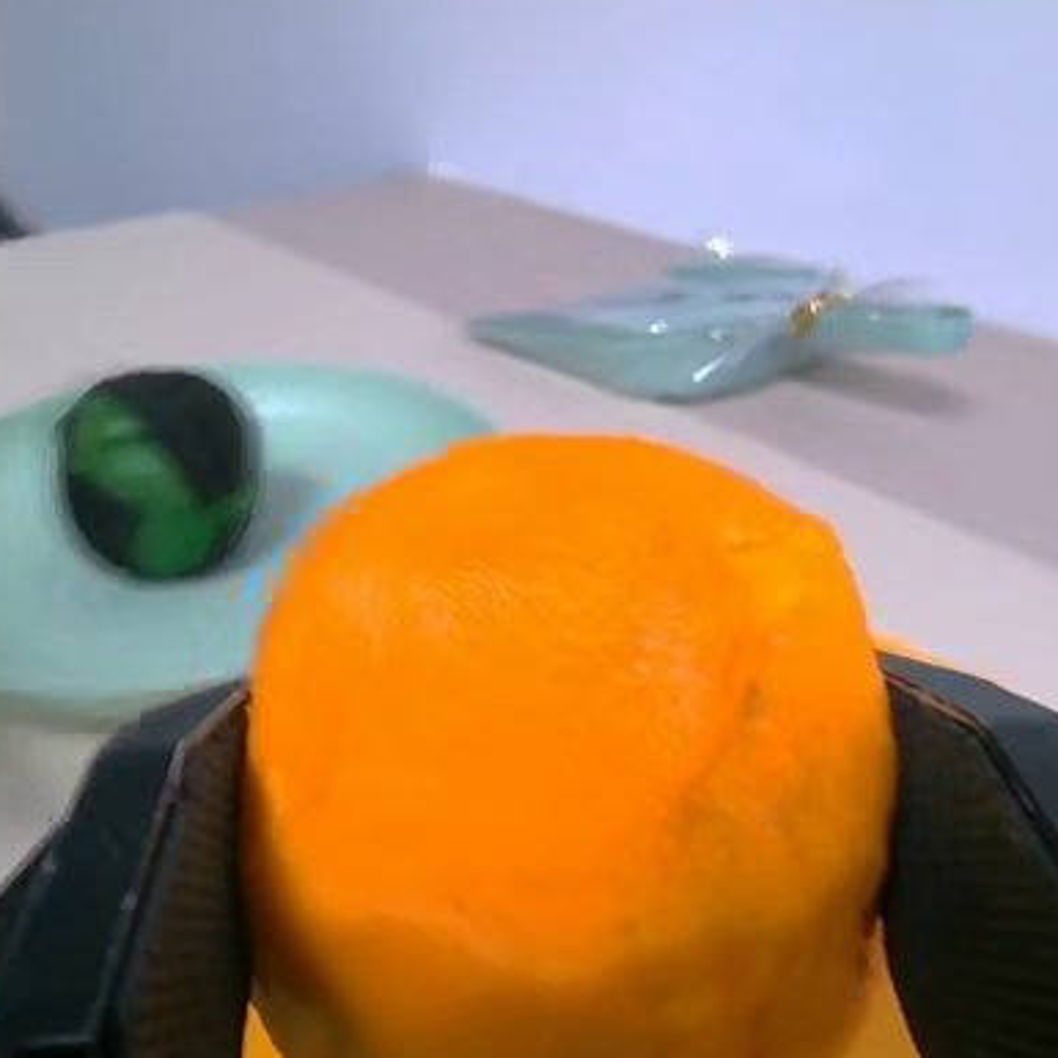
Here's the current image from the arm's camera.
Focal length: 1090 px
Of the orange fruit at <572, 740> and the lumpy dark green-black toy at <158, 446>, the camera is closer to the orange fruit.
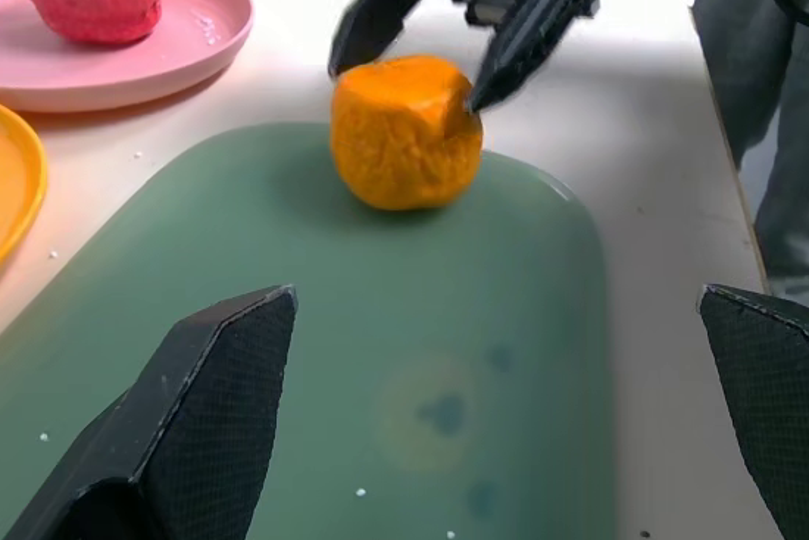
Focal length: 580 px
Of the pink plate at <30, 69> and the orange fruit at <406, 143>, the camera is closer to the orange fruit.
